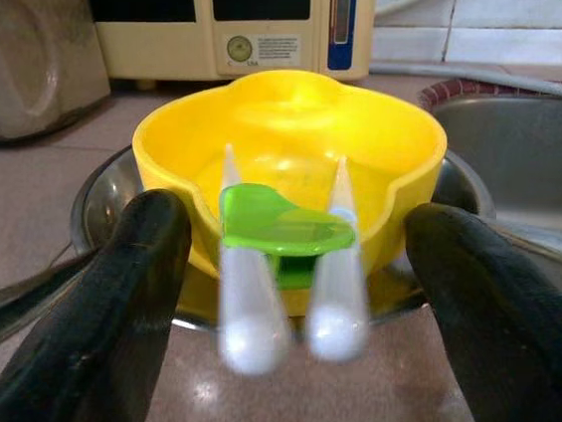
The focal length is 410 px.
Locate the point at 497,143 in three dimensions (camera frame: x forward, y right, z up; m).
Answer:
(0.394, 0.212, 0.066)

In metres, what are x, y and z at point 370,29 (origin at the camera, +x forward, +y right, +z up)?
(0.301, 0.067, 0.137)

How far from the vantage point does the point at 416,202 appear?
114 millimetres

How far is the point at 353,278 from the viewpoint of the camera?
7.3 centimetres

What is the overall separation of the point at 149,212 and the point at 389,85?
335mm

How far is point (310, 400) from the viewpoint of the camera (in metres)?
0.117

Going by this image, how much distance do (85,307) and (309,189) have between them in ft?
0.439

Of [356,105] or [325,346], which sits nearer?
[325,346]

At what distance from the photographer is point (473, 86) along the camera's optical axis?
38.2 cm

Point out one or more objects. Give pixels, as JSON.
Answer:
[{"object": "green hinge", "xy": [283, 230]}]

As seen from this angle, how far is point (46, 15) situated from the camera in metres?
0.246

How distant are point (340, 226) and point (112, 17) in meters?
0.297

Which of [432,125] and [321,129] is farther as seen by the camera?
[321,129]

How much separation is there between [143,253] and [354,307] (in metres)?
0.039

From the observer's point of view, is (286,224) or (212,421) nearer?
(286,224)

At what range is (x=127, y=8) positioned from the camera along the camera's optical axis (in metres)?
0.296

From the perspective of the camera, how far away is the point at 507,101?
37.7 centimetres

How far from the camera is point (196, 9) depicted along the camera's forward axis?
0.952 feet
